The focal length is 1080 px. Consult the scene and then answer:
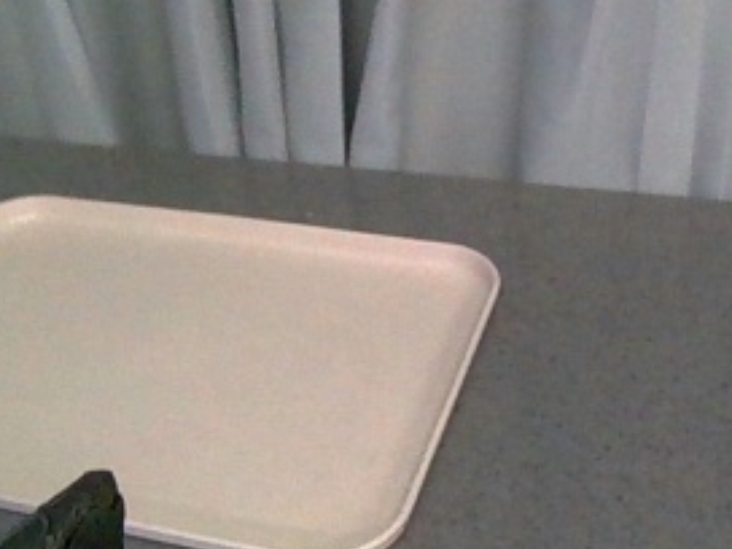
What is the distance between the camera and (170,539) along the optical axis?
1.410 feet

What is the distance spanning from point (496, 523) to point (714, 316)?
184mm

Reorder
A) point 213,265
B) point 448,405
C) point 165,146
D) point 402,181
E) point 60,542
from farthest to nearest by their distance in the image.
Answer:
point 165,146 > point 402,181 > point 213,265 > point 448,405 > point 60,542

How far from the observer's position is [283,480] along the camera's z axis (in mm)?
456

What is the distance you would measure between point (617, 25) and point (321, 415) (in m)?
0.269

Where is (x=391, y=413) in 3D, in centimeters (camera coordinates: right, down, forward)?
(1.2, 6.3, 48.8)

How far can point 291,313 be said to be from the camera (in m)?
0.562

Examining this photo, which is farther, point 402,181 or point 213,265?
point 402,181

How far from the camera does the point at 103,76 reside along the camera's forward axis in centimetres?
73.6

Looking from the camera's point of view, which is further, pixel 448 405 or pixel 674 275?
pixel 674 275

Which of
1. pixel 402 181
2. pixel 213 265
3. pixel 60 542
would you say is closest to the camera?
pixel 60 542

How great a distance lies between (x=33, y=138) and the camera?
2.527 feet

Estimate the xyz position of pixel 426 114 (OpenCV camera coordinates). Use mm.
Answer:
(39, -102, 683)

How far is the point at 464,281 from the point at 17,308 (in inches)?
9.27

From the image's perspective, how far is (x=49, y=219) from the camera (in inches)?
26.09

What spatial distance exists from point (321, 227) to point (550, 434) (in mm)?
222

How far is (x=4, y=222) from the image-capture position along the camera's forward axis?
0.659 metres

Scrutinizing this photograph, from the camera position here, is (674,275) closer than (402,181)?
Yes

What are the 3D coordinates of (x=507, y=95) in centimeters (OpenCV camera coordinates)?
(8.8, -11.1, 65.8)

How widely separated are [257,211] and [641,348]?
0.845ft

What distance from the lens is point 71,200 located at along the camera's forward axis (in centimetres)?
66.5

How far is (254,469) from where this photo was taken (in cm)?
46.4
